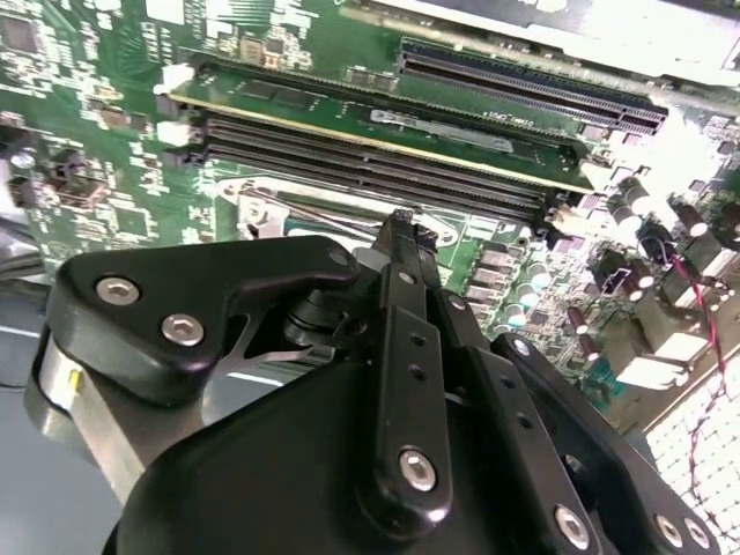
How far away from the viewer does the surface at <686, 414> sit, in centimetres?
Approximately 19.5 cm.
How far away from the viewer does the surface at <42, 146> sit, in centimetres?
Approximately 18.6 cm.
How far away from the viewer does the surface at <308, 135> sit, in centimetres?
Approximately 17.1 cm.
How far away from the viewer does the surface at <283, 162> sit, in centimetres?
Approximately 17.6 cm.
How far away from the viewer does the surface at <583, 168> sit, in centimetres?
Approximately 15.2 cm.
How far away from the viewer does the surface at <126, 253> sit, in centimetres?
Approximately 8.0 cm.
